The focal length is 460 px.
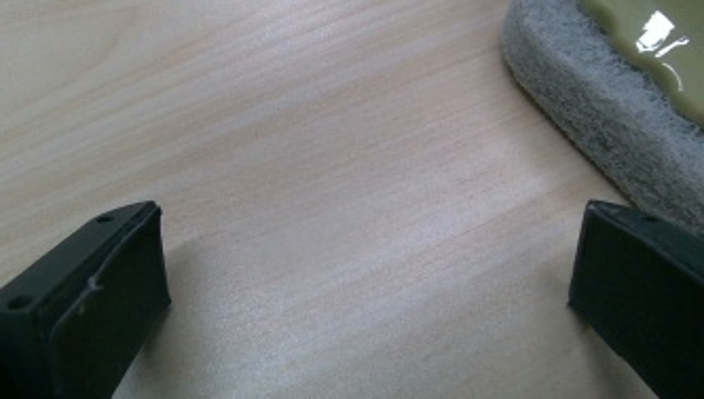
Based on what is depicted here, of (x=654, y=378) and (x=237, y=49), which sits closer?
(x=654, y=378)

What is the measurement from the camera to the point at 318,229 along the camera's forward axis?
10.6 cm

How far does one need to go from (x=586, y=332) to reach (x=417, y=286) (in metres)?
0.036

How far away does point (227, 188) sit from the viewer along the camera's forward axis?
0.109 m

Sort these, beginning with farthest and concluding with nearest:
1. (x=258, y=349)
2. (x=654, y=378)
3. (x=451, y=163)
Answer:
1. (x=451, y=163)
2. (x=258, y=349)
3. (x=654, y=378)

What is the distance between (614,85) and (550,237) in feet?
0.119

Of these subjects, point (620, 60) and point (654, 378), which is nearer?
point (654, 378)

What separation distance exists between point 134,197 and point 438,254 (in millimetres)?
73

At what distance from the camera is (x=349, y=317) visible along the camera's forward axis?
0.098 meters

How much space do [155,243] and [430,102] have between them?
80mm

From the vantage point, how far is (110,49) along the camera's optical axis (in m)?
0.127

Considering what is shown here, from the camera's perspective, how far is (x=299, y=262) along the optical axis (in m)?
0.102

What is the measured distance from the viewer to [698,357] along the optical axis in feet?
0.212

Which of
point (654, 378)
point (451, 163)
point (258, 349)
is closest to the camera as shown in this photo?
point (654, 378)

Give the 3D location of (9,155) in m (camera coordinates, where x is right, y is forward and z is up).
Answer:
(-0.086, 0.109, 0.011)

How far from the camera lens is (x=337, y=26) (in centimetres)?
13.6

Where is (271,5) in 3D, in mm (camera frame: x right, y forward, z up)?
(-25, 139, 60)

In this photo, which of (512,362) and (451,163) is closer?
(512,362)

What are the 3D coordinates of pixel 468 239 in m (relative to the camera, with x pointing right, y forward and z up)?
(0.027, 0.108, -0.009)

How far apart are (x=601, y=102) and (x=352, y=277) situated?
0.222 feet

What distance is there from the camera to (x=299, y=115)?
120 millimetres

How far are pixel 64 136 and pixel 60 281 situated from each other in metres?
0.071

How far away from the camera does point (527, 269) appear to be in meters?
0.106
